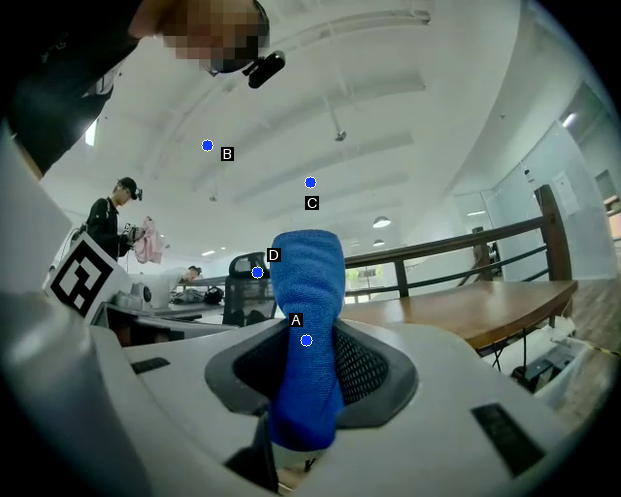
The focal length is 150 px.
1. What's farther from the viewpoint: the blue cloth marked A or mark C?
mark C
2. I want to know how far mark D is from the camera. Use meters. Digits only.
0.99
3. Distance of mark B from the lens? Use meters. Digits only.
2.18
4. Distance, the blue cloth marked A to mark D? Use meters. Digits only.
0.99
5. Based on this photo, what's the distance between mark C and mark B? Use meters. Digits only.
2.68
